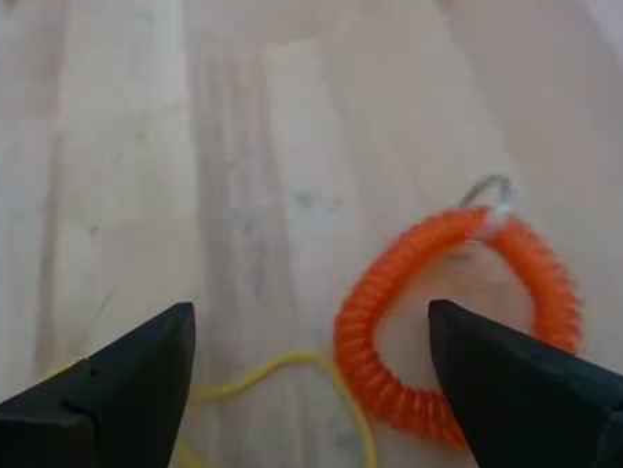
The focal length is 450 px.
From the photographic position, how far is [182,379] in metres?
0.091

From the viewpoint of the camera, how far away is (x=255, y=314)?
0.361 ft

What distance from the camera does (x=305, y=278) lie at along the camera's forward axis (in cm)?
11.4

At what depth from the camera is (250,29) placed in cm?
14.1

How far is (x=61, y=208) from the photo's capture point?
0.116 m

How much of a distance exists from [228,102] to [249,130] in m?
0.012

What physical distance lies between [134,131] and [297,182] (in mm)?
51

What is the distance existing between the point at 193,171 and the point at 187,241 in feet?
0.068

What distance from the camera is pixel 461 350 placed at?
9.3 cm

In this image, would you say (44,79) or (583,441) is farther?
(44,79)

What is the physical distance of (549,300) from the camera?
0.346ft

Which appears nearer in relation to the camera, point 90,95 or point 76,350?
point 76,350

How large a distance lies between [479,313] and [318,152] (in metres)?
0.059

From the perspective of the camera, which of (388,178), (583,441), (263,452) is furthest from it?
(388,178)

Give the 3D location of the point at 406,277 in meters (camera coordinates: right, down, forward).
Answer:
(0.023, 0.010, 0.110)

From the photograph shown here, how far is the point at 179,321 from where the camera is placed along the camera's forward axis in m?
0.092

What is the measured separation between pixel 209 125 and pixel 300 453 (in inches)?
3.54

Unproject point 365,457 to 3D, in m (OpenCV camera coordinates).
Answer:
(0.012, 0.050, 0.100)

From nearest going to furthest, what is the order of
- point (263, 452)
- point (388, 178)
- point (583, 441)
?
1. point (583, 441)
2. point (263, 452)
3. point (388, 178)

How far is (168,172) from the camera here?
122mm

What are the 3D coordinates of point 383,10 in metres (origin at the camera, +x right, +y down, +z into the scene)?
(0.022, -0.071, 0.144)

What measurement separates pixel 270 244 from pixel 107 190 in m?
0.048

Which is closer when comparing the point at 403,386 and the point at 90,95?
the point at 403,386
